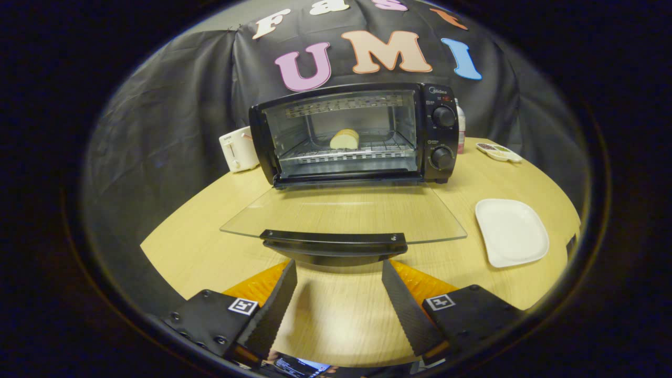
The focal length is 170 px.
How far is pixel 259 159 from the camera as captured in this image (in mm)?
294

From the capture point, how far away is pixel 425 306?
64 millimetres

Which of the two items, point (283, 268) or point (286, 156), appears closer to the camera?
point (283, 268)

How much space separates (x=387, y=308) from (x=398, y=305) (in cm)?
5.3

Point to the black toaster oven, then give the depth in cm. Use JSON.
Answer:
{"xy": [354, 134], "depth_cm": 32.5}

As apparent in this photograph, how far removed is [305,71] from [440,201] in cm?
85.4

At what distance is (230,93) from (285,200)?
985mm

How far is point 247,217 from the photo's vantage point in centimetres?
29.5

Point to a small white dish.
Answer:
[499,152]

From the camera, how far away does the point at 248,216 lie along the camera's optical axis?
0.298 metres

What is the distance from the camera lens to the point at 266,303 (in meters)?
0.074

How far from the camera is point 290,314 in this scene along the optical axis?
13.1 cm

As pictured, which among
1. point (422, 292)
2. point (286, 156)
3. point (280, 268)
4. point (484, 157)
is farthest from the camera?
point (484, 157)

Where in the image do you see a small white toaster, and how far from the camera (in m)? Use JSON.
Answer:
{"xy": [239, 149], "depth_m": 0.487}

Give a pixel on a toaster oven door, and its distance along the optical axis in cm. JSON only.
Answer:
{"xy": [344, 212], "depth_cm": 27.2}

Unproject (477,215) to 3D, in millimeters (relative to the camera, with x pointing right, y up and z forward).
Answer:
(203, -33, 193)

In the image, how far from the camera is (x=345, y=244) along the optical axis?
144 mm

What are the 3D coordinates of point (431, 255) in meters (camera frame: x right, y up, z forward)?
(0.109, -0.082, 0.172)

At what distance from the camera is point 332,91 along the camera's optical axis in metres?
0.222

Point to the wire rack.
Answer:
(346, 154)

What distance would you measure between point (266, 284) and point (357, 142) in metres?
0.302

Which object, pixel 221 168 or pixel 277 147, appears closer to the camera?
pixel 277 147

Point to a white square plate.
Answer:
(512, 231)
